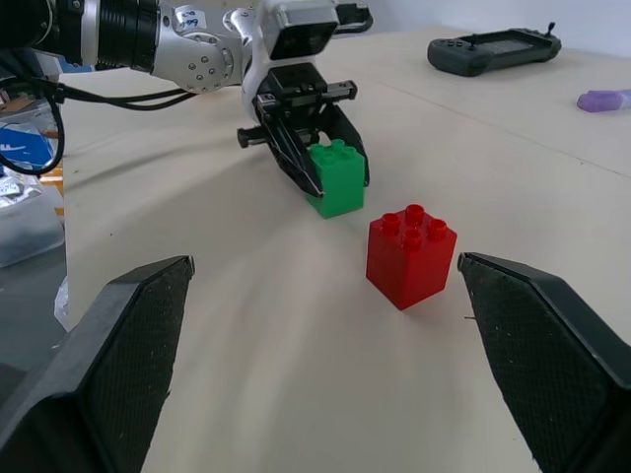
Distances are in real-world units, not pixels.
What distance separates the point at column 124, row 172 from the point at column 412, row 330? Tell me briefly.
approx 27 centimetres
I want to know how far the point at column 156, row 360 is from the camera. Answer in a sentence.
Its depth is about 8 centimetres.
What's the depth of the point at column 124, row 172 in this frame? Tell me briefly.
33 centimetres, roughly.
Depth reading at the point at column 255, row 323? Tell me briefly.
20 centimetres.
Are the camera and the point at column 104, row 190 more than 20 centimetres apart? Reply YES or NO.
YES
How far do you reckon the point at column 156, row 360 is from the point at column 104, row 190? Tell me briefly.
approx 27 centimetres
